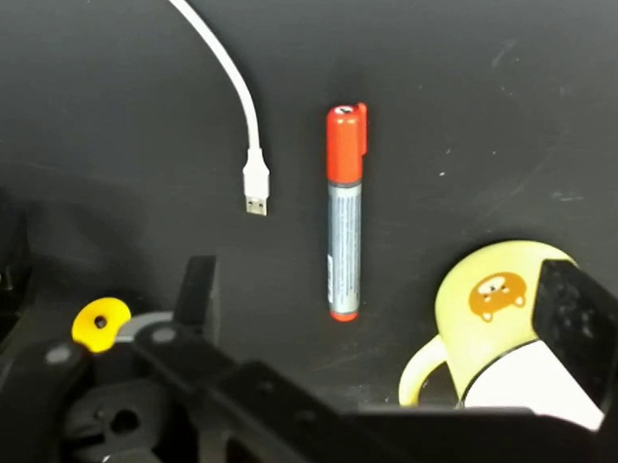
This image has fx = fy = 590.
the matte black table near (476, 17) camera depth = 28.0 cm.
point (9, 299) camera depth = 28.5 cm.
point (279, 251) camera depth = 34.8 cm.
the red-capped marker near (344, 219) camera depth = 31.9 cm.
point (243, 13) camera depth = 27.5 cm.
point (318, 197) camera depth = 32.9 cm.
